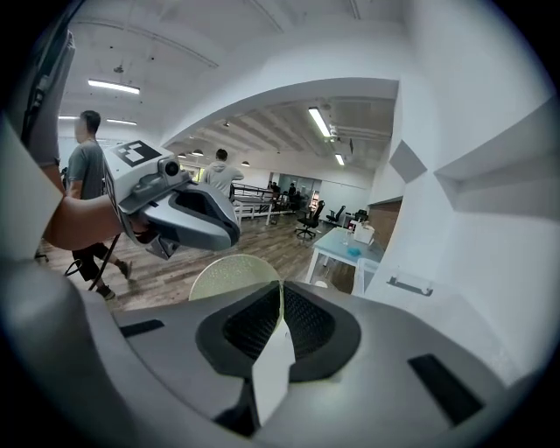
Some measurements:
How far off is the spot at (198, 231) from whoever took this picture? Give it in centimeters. The depth is 10.1 centimeters.
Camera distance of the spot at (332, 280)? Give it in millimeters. I'd say 1924 millimeters.
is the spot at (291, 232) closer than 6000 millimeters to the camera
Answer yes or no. yes
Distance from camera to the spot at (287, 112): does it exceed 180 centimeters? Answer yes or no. yes
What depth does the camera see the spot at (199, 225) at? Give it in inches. Close to 4.1 inches.
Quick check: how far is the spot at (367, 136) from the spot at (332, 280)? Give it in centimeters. It comes to 284.5 centimeters.
